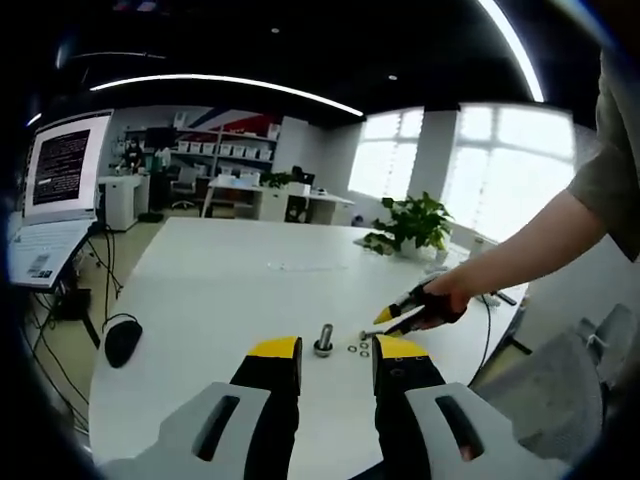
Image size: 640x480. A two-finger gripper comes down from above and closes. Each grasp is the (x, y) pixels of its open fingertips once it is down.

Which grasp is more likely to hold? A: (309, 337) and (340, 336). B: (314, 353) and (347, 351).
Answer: A

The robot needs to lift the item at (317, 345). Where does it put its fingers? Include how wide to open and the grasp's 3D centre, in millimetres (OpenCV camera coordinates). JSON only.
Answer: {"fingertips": [[315, 337], [335, 342]], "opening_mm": 38, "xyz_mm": [-16, 173, 354]}

